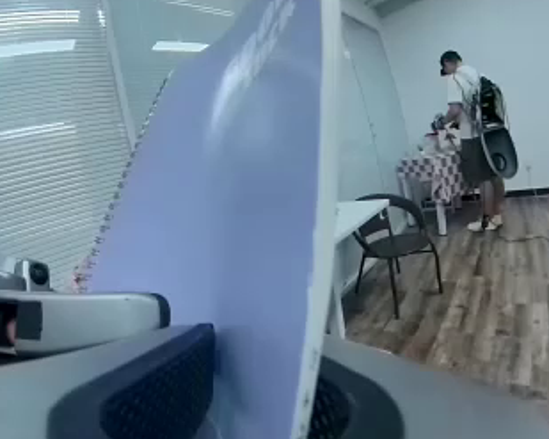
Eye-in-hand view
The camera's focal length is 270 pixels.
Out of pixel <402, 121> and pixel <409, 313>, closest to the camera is pixel <409, 313>.
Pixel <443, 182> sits 2.33 m from the camera.
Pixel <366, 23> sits 2.68 m from the camera.
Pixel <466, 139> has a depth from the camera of 2.17 m.
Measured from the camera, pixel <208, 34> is 1.20 m away.
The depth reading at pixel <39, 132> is 0.70 m.
